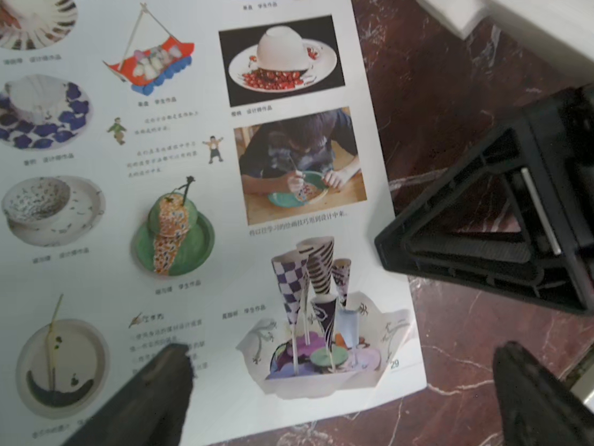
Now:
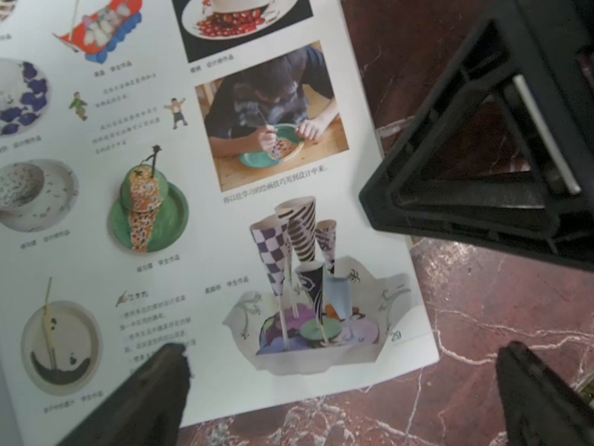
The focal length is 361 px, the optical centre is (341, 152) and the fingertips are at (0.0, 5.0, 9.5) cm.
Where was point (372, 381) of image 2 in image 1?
[360, 409]
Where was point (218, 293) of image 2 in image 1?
[235, 319]
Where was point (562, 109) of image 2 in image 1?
[553, 196]
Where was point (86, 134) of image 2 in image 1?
[121, 158]
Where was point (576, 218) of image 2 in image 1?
[555, 272]
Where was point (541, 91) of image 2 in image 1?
[540, 181]
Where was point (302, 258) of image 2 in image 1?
[318, 291]
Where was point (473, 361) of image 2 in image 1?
[444, 392]
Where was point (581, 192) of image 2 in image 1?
[561, 254]
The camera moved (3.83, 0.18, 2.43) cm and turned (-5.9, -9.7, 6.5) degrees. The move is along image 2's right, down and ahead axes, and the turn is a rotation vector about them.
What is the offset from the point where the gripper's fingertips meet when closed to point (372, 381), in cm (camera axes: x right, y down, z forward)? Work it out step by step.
In image 1: (360, 409)
Lens distortion: small
Corrected for the turn = (360, 409) rotated by (5.9, 9.7, -6.5) degrees = (445, 356)
Shift in x = 445 - 372 = 73 px
Pixels from centre = 445 - 341 = 104 px
Depth = (focal length × move right - pixels from centre × move ahead) / shift = (361 × 3.83 - 104 × 2.43) / 73 = (1382.63 - 252.72) / 73 = 1129.91 / 73 = 15.5 cm
Right of the camera ≈ 1.3 cm
Down from the camera ≈ 9.2 cm
From the fingertips = (right, down, depth) - fingertips = (1.3, 9.2, 15.5) - (0.0, 5.0, 9.5) = (1.3, 4.2, 6.0) cm
Between the fingers? no
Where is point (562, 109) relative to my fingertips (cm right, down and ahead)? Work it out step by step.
In image 1: (553, 196)
Lens distortion: small
Corrected for the turn = (553, 196) rotated by (5.9, 9.7, -6.5) degrees = (646, 131)
Shift in x = 646 - 562 = 84 px
Pixels from centre = 646 - 341 = 305 px
Depth = (focal length × move right - pixels from centre × move ahead) / shift = (361 × 3.83 - 305 × 2.43) / 84 = (1382.63 - 741.15) / 84 = 641.48 / 84 = 7.6 cm
Right of the camera = (x - centre x) × depth / focal length = (562 - 341) × 7.6 / 361 = 4.7 cm
Down from the camera = (y - centre y) × depth / focal length = (109 - 152) × 7.6 / 361 = -0.9 cm
From the fingertips = (right, down, depth) - fingertips = (4.7, -0.9, 7.6) - (0.0, 5.0, 9.5) = (4.7, -5.9, -1.9) cm
Between the fingers? no
